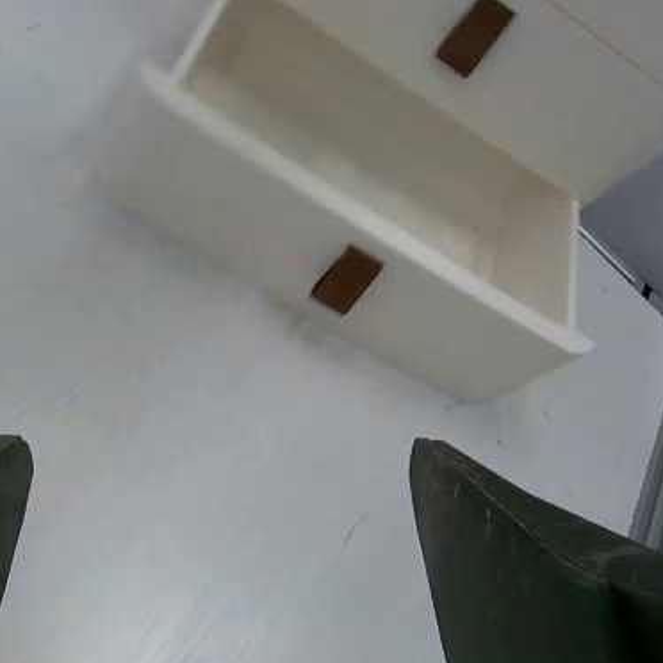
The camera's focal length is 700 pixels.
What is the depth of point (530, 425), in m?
0.432
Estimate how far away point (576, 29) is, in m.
0.338
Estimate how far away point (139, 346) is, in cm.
33.5
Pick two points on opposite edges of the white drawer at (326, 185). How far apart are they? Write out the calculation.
Real size: about 25.3 cm
Edges: (149, 66), (576, 354)
Apparent size = sqrt((576 - 149)^2 + (354 - 66)^2) = 515 px
